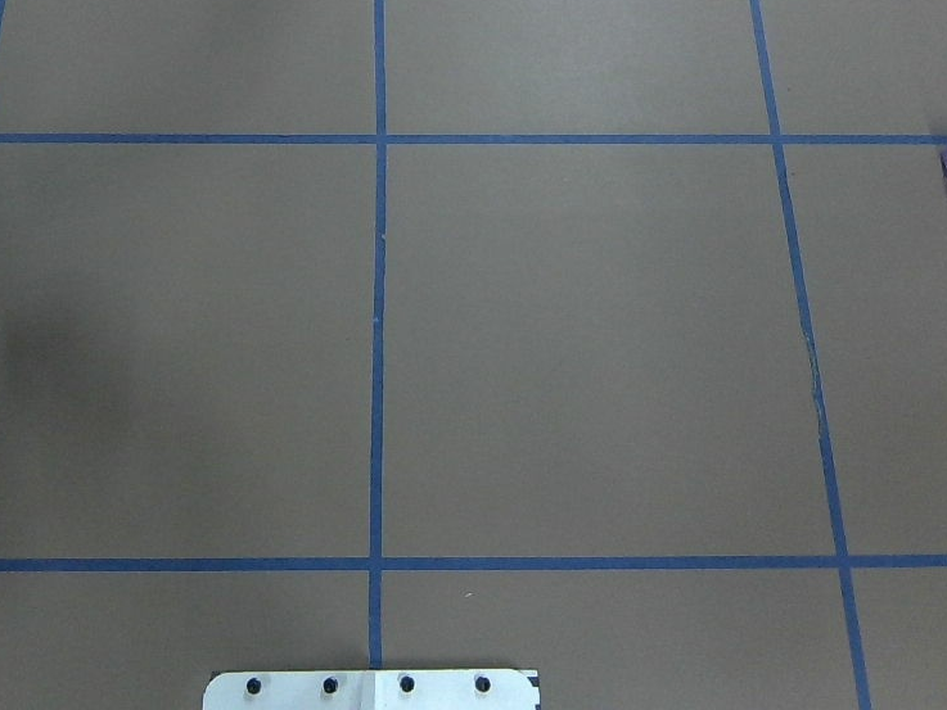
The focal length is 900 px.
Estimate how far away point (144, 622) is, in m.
0.74
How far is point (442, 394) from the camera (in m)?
0.81
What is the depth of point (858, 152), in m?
0.90
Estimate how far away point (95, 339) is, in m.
0.82
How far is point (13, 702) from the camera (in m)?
0.71
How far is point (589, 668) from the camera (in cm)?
73.2
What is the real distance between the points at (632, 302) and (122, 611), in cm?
52.3
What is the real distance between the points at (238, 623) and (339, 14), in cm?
59.9
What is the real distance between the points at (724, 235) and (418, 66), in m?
0.35
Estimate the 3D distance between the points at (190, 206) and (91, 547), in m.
0.32
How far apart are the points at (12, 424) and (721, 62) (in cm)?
77.5
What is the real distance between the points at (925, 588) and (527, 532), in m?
0.34
